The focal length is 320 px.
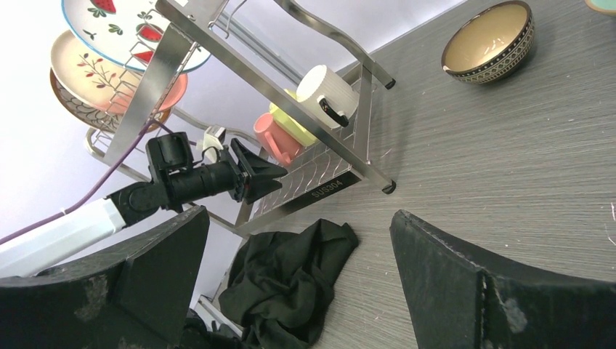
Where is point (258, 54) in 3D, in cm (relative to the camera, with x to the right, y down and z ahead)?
(-14.3, -38.6, 97.4)

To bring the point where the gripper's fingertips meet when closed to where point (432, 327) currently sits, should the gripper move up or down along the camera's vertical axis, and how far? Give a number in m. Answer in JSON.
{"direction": "down", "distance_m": 0.031}

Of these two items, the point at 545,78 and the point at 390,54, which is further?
the point at 390,54

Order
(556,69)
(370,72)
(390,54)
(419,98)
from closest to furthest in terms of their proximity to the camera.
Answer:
1. (556,69)
2. (419,98)
3. (370,72)
4. (390,54)

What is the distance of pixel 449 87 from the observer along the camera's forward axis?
499 millimetres

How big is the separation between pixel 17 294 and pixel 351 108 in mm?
577

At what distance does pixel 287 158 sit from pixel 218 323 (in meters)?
0.40

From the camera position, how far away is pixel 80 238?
1.454ft

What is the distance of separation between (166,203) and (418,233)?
47.4 cm

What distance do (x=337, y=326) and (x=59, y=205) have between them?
0.66 meters

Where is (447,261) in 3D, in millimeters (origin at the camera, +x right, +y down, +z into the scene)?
(42, 24, 92)

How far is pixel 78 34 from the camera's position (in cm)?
40.5

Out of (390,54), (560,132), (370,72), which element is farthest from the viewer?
(390,54)

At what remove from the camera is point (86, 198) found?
665mm

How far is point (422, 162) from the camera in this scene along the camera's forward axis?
461mm

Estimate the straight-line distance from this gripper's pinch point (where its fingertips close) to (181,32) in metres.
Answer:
0.29

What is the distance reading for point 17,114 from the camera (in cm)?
66.6

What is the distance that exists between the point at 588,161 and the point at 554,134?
1.90 inches

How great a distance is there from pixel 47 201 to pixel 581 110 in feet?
3.06

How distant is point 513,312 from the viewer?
0.208ft

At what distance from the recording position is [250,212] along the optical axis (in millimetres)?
746

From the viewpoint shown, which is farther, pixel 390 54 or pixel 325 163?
pixel 390 54

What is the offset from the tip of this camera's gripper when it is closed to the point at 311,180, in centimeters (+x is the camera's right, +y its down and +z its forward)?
(1.6, -1.4, 44.7)

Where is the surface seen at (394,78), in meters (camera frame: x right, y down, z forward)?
(0.185, -0.206, 0.644)

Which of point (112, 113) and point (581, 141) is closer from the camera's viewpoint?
point (581, 141)

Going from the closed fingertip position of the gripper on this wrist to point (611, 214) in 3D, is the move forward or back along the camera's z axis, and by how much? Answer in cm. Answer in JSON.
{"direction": "forward", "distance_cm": 11.1}

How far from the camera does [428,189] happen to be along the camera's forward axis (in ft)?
1.40
